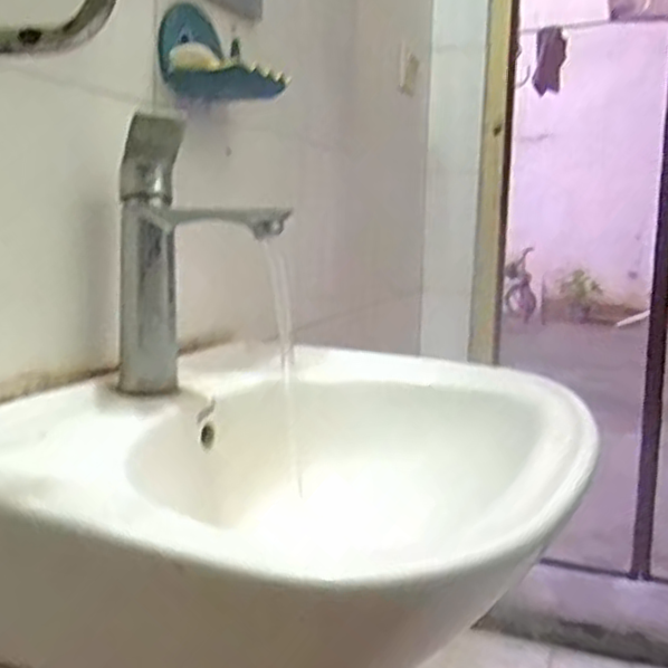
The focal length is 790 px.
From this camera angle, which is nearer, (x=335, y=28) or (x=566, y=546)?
(x=335, y=28)

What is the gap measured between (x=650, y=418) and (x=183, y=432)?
1.196 metres

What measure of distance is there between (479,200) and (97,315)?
103.0 cm

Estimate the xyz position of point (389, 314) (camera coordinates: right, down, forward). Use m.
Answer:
(0.118, -0.042, 1.669)

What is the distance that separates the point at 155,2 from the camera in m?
0.683

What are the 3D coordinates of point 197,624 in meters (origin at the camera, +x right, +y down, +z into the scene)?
(-0.058, 0.123, 0.344)

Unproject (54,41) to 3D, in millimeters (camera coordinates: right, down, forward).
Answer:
(-152, -160, 432)

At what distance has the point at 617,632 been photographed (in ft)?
5.249

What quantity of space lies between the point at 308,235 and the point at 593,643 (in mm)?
1020

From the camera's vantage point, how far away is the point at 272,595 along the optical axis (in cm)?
32.9

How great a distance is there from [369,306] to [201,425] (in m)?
1.077

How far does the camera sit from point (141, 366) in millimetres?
626

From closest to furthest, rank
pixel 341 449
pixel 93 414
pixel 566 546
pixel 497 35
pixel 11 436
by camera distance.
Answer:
pixel 11 436
pixel 93 414
pixel 341 449
pixel 497 35
pixel 566 546

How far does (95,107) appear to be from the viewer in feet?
2.084

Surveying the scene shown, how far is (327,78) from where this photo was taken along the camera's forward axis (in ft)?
5.312

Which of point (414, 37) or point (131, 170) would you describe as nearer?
point (131, 170)

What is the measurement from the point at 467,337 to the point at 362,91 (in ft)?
1.813

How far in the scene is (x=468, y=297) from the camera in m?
1.619

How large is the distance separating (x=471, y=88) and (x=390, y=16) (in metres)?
0.213

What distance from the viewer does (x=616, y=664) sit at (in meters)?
1.559

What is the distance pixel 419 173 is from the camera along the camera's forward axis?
1.562 meters

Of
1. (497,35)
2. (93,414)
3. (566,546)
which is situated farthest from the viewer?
(566,546)

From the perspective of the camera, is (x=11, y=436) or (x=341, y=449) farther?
(x=341, y=449)
